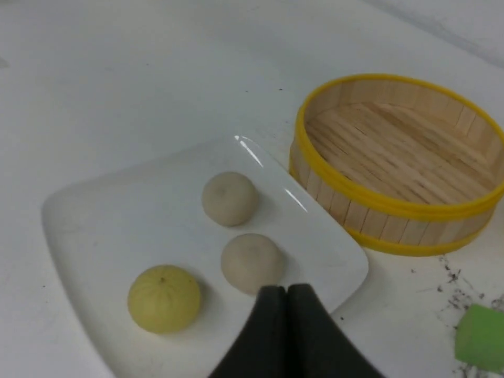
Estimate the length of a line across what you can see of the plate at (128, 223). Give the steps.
True size: about 24.1 cm
Edges: (76, 312), (307, 193)
Size in pixels = sqrt((307 - 76)^2 + (312 - 193)^2) = 260 px
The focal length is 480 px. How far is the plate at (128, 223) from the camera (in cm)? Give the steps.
Depth = focal length * true size / size in pixels = 480 * 24.1 / 260 = 44.5 cm
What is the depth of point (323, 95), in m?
0.566
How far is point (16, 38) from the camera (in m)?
0.703
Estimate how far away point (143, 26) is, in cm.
76.3
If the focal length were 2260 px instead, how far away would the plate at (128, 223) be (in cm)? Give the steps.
Depth = focal length * true size / size in pixels = 2260 * 24.1 / 260 = 209.5 cm
